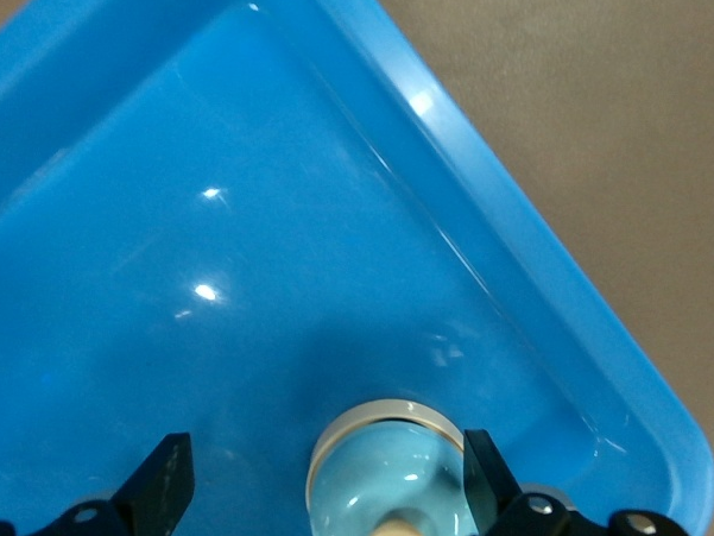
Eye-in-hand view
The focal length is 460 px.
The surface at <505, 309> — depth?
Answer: 16.7 cm
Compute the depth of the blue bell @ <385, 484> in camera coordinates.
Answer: 14.8 cm
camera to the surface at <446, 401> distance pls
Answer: 17.4 cm
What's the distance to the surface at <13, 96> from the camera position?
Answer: 14.2 cm
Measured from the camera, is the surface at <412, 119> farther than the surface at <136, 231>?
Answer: no
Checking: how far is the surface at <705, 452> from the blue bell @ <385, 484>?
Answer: 10.2 cm
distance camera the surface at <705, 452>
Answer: 14.3 cm
